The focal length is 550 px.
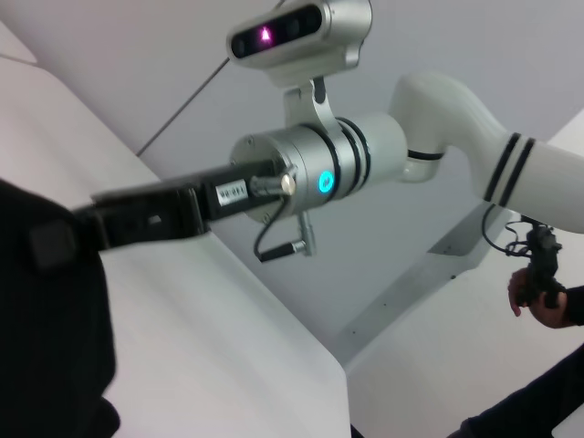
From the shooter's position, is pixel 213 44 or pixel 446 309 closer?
pixel 213 44

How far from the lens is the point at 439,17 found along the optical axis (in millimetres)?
711

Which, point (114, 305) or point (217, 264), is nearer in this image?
point (114, 305)

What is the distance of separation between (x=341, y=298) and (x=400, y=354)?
148.8 cm

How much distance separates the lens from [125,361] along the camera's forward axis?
36.5 centimetres

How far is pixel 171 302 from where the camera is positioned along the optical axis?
48.6 cm

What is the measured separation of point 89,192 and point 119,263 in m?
0.099

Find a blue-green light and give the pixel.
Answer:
(326,181)

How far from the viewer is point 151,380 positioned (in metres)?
0.371

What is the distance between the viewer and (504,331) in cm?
211.9

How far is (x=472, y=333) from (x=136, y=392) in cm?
197.6

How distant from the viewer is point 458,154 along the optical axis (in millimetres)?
733

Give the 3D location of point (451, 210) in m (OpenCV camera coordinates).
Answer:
(0.221, -0.016, 0.746)

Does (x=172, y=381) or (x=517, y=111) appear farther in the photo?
(x=517, y=111)

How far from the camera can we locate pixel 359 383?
2204 mm

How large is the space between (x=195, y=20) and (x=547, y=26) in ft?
1.462

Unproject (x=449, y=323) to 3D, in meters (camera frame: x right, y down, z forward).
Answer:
(0.622, 0.386, 2.126)

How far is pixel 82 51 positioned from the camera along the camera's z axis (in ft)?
2.461
